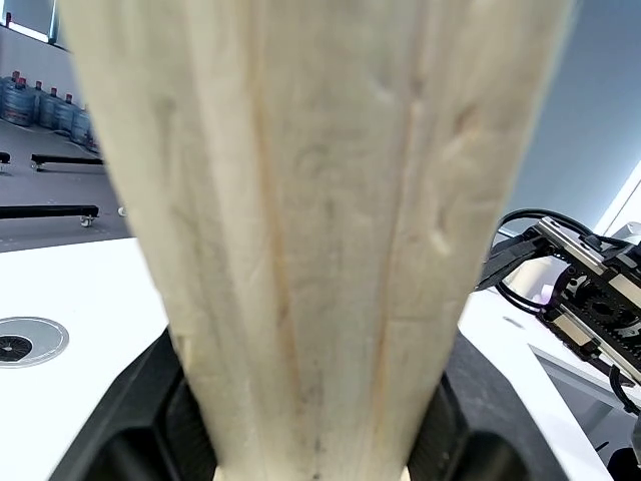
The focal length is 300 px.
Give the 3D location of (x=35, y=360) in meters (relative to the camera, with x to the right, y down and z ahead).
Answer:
(-0.216, 0.074, 0.228)

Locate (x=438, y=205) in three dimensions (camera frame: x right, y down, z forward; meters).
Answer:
(0.015, -0.007, 0.039)

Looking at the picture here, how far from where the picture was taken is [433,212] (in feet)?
0.131

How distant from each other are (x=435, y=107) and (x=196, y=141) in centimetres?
2.8

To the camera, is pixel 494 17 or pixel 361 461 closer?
pixel 494 17

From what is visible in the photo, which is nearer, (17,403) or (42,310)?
(17,403)

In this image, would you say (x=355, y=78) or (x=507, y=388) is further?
(x=507, y=388)

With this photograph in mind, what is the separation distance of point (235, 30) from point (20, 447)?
25.8 cm

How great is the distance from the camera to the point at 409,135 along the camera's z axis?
0.119 feet

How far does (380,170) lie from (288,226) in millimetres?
13

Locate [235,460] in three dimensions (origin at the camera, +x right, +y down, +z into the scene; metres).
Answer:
(-0.018, 0.041, 0.063)

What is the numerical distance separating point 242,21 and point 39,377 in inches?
11.49

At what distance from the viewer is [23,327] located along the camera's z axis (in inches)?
9.86

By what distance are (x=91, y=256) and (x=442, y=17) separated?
45.5cm

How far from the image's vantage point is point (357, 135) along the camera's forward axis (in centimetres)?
3.6

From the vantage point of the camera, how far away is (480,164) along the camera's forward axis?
38 mm

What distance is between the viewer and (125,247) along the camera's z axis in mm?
429

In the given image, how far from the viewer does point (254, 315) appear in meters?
0.046

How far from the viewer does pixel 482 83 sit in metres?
0.034

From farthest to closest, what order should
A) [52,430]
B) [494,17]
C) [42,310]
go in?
[42,310] → [52,430] → [494,17]

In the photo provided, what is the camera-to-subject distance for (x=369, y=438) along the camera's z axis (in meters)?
0.061

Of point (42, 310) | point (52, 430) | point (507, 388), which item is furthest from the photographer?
point (42, 310)

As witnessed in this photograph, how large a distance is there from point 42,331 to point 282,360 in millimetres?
308
